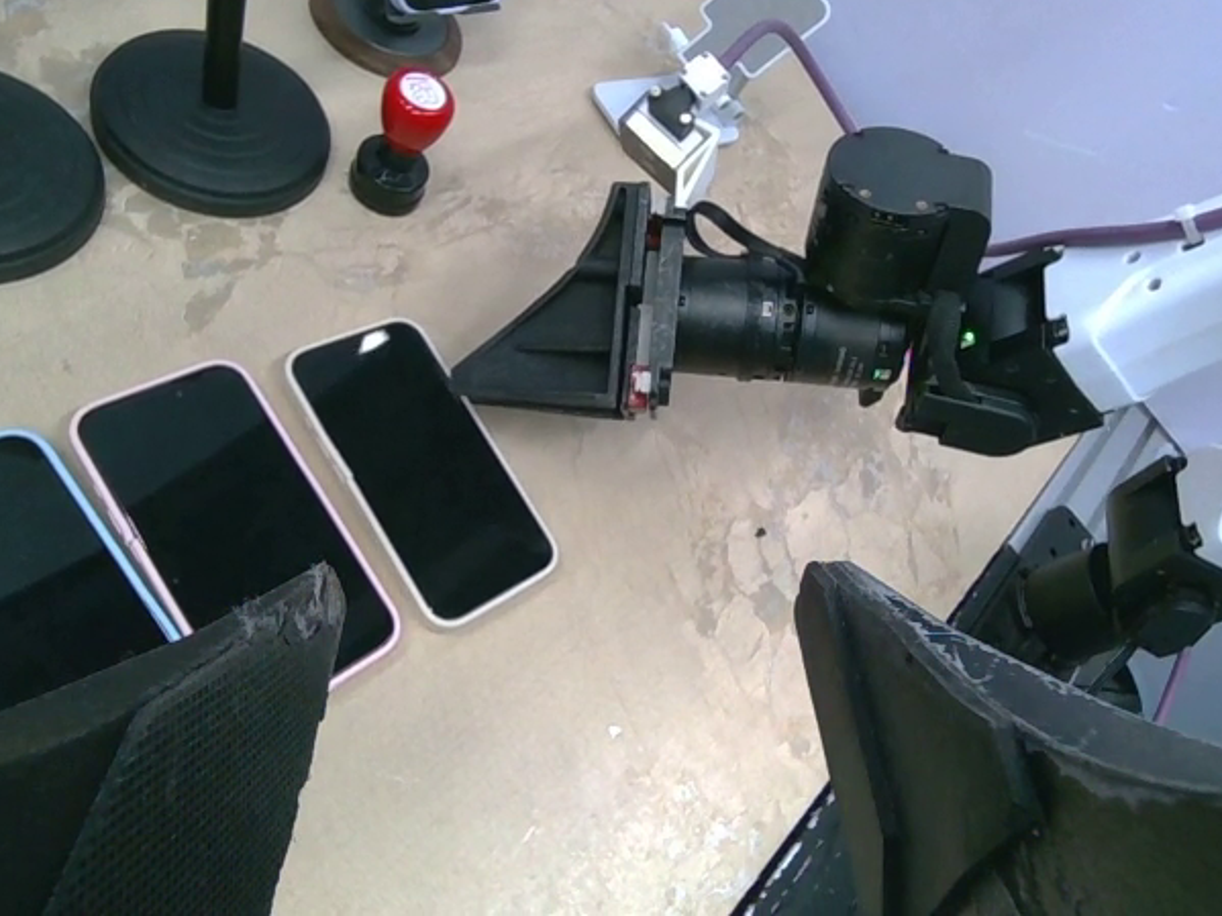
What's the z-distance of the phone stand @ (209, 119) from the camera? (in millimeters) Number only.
431
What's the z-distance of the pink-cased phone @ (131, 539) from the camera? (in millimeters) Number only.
339
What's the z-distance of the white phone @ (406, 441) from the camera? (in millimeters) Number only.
417
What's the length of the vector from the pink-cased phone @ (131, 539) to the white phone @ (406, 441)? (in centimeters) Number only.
12.4
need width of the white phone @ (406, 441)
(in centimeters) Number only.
7.1
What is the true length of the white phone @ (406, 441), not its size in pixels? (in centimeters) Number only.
14.9
